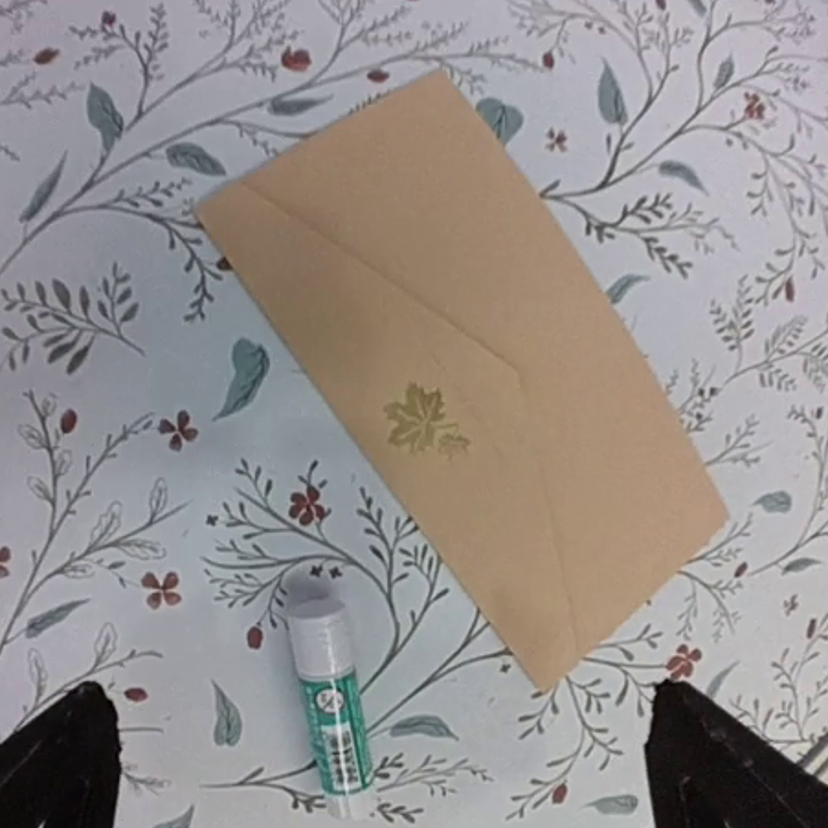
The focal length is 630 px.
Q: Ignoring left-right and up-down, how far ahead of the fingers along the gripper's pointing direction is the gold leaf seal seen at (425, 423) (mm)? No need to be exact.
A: 127 mm
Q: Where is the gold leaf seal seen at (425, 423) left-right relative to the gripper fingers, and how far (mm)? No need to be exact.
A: 14 mm right
